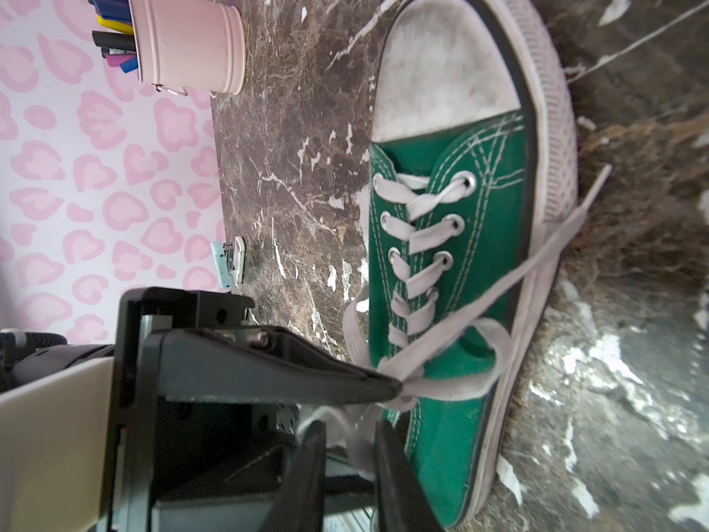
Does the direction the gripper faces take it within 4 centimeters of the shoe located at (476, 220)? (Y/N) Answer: N
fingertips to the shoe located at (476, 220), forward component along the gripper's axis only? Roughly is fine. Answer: 5 centimeters
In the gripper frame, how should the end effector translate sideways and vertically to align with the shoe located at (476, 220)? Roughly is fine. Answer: right by 5 centimeters; up by 5 centimeters
